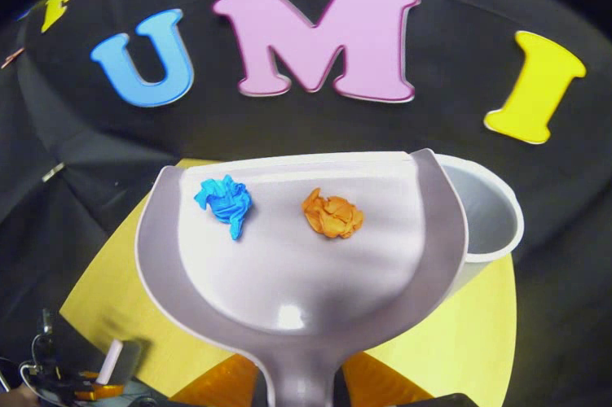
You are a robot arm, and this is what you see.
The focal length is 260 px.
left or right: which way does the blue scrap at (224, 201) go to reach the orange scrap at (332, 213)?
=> Right
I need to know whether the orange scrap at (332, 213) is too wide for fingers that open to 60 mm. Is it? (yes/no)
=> No
